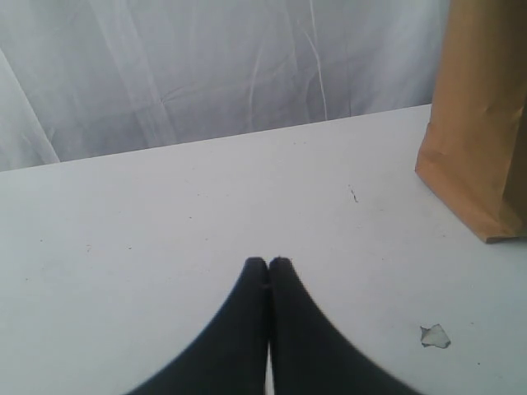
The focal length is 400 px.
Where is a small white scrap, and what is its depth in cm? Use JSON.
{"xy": [434, 336], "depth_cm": 28.9}
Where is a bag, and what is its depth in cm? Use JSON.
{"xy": [473, 152], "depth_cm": 36.0}
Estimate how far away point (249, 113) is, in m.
0.761
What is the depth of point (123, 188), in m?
0.596
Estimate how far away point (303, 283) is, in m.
0.356
